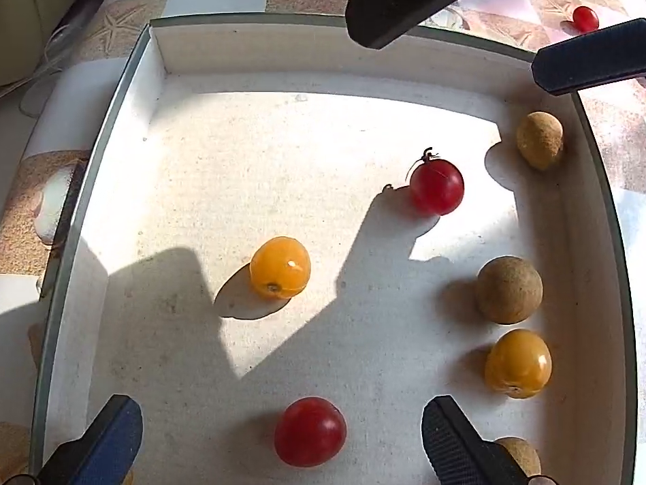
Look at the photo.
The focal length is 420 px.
Give the depth of the red tomato at (309, 432) relative to the camera.

125 mm

gripper aperture needed for the red tomato at (309, 432)?

24 mm

Depth reading at the white tray at (597, 258)?

140 mm

